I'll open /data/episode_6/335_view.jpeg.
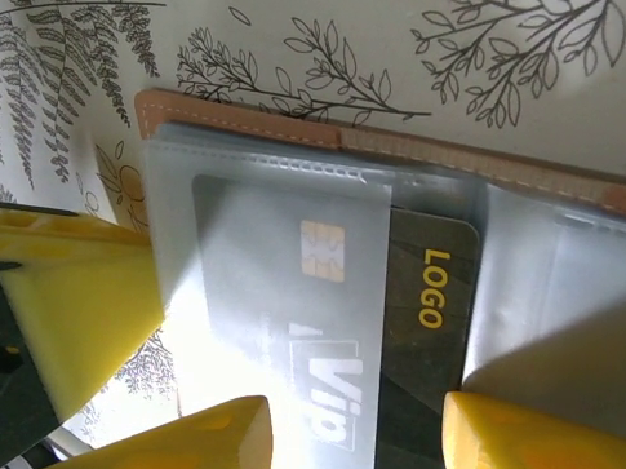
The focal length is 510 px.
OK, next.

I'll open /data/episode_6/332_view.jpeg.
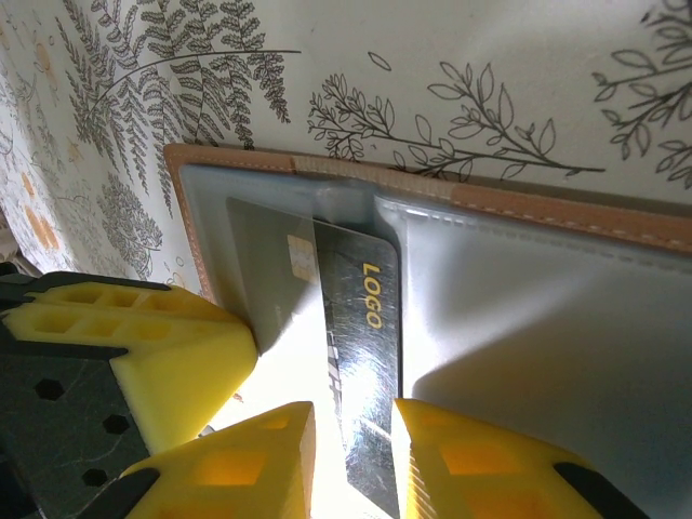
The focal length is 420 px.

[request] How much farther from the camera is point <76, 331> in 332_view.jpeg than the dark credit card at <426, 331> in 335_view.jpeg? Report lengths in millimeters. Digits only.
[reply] 20
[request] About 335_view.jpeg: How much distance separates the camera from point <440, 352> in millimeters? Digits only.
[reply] 90
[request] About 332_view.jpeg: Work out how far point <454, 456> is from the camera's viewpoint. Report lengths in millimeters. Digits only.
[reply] 71
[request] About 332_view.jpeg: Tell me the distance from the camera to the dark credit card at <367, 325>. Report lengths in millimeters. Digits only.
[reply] 94
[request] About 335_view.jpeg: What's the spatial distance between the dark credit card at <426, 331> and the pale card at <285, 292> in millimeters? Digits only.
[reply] 31
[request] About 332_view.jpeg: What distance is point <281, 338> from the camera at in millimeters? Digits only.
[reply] 122
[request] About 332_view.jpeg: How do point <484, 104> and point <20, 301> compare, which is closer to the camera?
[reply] point <484, 104>
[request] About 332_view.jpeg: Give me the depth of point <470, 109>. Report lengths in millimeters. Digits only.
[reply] 70
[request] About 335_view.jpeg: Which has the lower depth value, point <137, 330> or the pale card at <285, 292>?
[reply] pale card at <285, 292>
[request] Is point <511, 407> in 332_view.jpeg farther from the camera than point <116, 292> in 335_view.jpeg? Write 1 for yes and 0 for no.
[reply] 0
